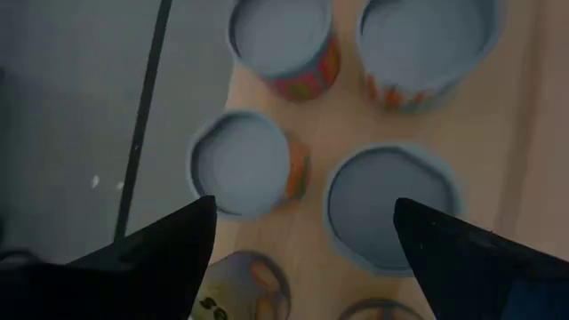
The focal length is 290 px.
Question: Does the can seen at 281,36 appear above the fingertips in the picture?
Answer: yes

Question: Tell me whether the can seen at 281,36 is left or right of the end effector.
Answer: left

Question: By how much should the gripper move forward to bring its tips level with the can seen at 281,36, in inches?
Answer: 3.0 inches

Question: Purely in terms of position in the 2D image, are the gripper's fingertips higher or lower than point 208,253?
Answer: higher

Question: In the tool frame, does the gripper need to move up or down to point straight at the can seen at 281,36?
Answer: up

